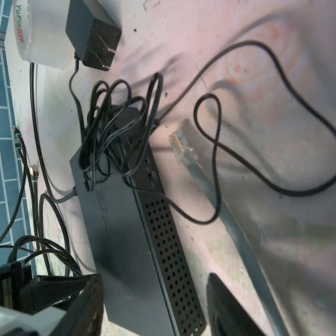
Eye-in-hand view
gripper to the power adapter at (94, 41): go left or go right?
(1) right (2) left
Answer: 2
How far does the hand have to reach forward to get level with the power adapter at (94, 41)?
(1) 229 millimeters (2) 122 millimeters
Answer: 2
